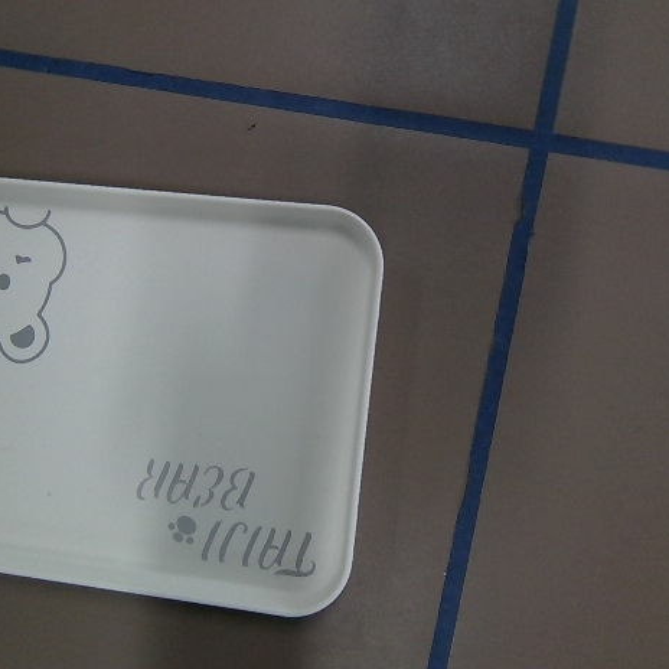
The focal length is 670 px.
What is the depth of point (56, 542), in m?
0.381
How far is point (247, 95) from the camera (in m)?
0.380
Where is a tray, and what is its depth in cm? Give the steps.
Location: (103, 388)
Edges: (82, 584), (123, 189)
Size in the image = sqrt((123 - 82)^2 + (584 - 189)^2) = 397 px
Physical size ≈ 22.5 cm
Distance = focal length * physical size / size in the image = 670 * 22.5 / 397 = 38.0 cm
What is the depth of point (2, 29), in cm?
39.8
